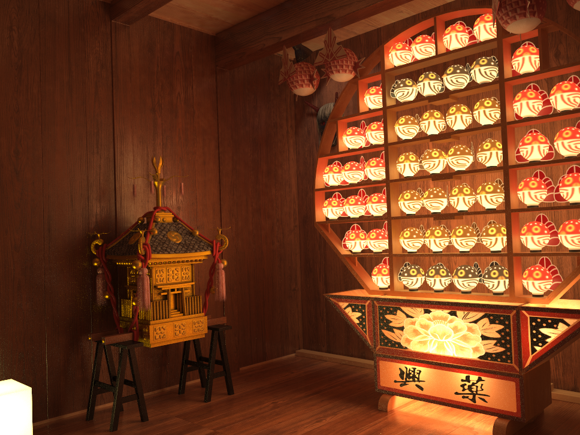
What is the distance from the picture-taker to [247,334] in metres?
4.10

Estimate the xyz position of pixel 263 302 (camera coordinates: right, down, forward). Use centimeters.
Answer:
(-21, 67, 423)

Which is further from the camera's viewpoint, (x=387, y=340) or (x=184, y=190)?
(x=184, y=190)

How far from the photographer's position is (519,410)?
2425mm

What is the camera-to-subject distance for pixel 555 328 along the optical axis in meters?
2.31

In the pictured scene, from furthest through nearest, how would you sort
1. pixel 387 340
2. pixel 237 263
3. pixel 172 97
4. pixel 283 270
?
pixel 283 270 > pixel 237 263 > pixel 172 97 > pixel 387 340

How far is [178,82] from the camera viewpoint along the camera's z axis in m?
3.80

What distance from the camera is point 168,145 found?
3.71 meters

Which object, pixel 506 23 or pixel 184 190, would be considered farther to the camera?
pixel 184 190

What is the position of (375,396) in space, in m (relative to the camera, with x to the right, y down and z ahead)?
(0.52, 1.09, 3.19)

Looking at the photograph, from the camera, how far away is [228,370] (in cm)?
339

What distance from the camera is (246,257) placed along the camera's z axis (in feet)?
13.6

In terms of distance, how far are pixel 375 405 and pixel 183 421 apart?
1080 mm

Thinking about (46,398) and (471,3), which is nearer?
(46,398)

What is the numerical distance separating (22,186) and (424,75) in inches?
91.7

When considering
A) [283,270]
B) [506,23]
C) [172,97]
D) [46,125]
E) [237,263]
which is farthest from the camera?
[283,270]

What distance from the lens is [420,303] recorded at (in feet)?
9.24

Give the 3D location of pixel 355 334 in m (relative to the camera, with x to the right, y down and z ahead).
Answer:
(0.51, 0.91, 4.10)

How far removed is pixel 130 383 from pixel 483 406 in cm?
190

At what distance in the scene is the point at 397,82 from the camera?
309 centimetres

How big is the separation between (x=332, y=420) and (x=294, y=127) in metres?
2.57

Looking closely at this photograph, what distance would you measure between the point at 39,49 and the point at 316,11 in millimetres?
1632

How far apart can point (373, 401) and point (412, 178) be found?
4.37 feet
